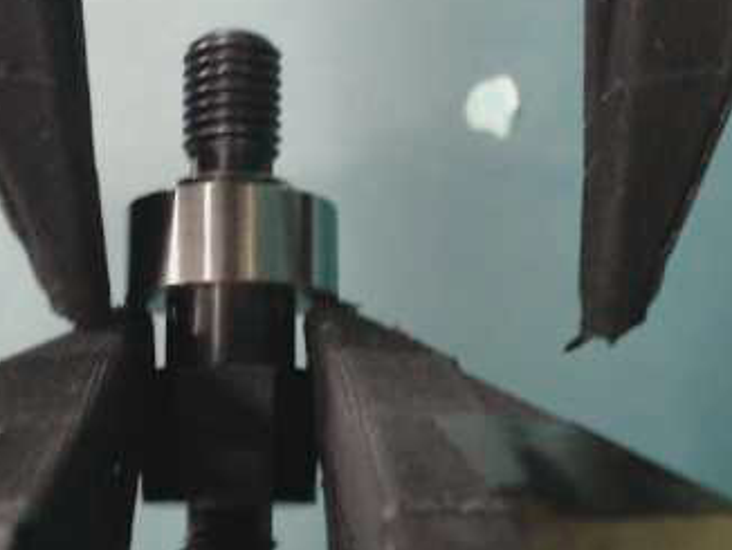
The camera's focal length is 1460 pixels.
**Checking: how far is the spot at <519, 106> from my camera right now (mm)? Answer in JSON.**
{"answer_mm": 278}

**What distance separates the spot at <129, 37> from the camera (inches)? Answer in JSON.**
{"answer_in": 11.7}

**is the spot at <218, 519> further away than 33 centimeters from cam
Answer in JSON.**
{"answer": false}

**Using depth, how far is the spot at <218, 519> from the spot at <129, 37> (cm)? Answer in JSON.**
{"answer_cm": 16.5}

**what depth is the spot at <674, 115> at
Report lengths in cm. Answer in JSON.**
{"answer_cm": 12.4}

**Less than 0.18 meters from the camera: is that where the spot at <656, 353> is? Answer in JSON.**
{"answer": false}

